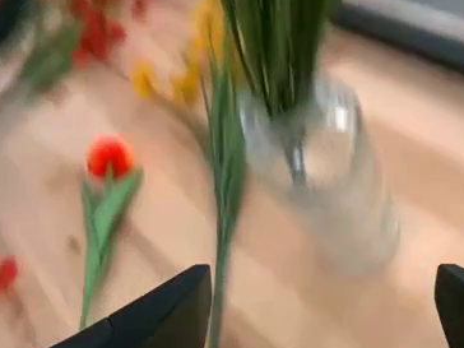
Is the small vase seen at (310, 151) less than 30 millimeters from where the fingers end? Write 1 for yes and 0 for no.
0

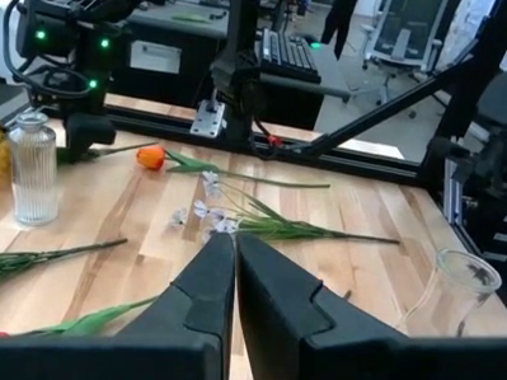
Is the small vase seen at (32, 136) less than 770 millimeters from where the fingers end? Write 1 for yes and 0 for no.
1

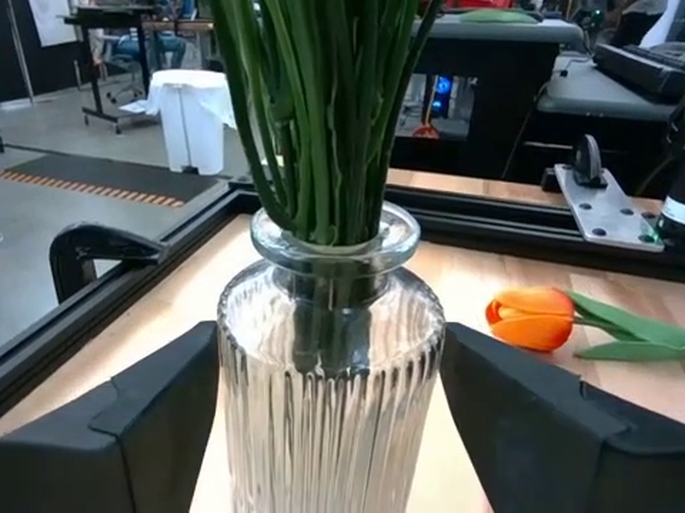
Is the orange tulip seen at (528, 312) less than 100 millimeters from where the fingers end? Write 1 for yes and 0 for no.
0

